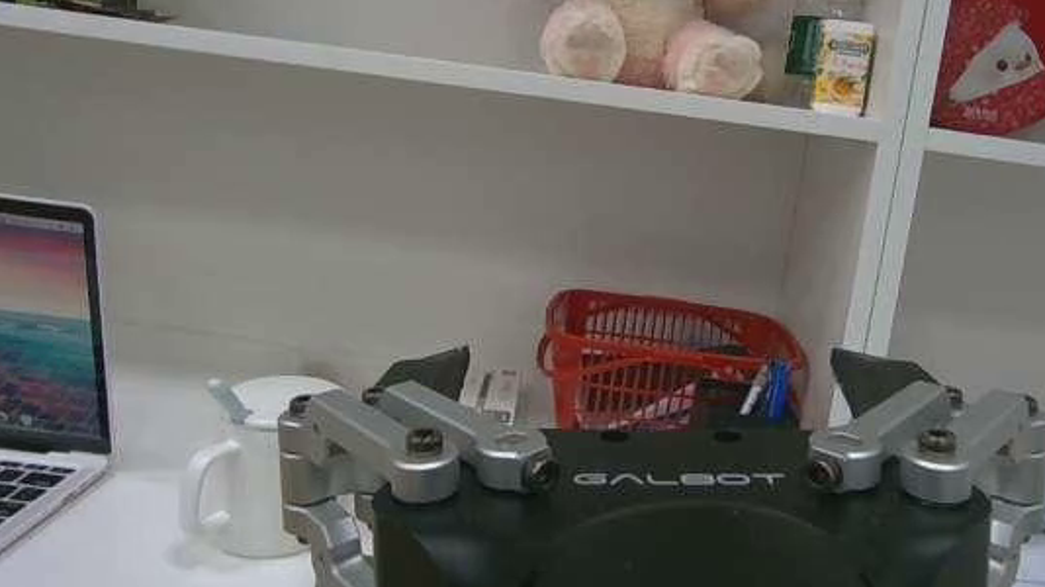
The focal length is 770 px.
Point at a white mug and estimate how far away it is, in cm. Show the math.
Position in the image: (253, 488)
Edge pixels: (235, 556), (269, 375)
Size in the image = sqrt((269 - 235)**2 + (556 - 375)**2) = 184 px
Physical size ~ 12.2 cm
Depth = focal length * physical size / size in the image = 770 * 12.2 / 184 = 51.1 cm
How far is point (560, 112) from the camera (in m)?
0.855
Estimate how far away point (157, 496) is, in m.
0.564
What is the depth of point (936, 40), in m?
0.607
